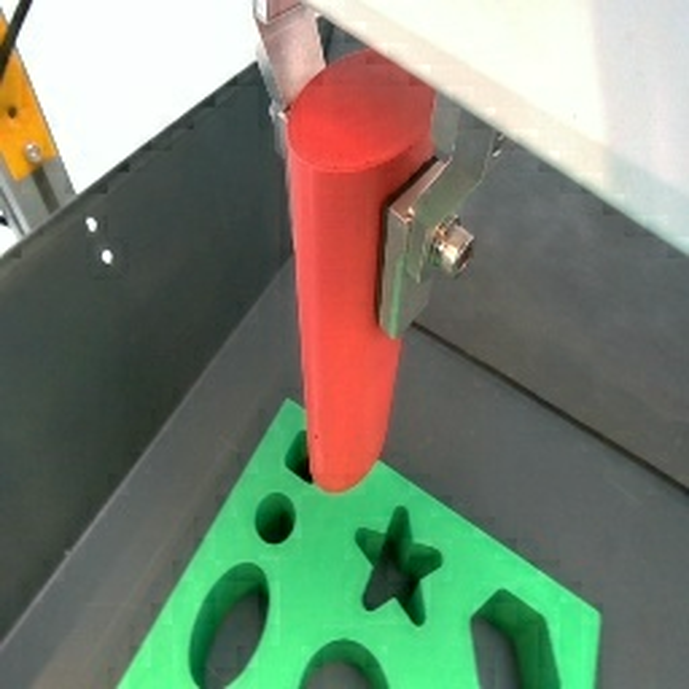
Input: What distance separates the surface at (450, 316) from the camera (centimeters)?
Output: Around 40.9 cm.
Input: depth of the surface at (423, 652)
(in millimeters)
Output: 240 mm or so.
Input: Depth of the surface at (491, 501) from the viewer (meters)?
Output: It's roughly 0.340 m from the lens.
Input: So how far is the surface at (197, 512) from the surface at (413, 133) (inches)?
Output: Somewhere around 11.1 in.
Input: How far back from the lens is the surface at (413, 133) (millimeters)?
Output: 110 mm or so.
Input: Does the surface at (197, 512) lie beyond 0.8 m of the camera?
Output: No.
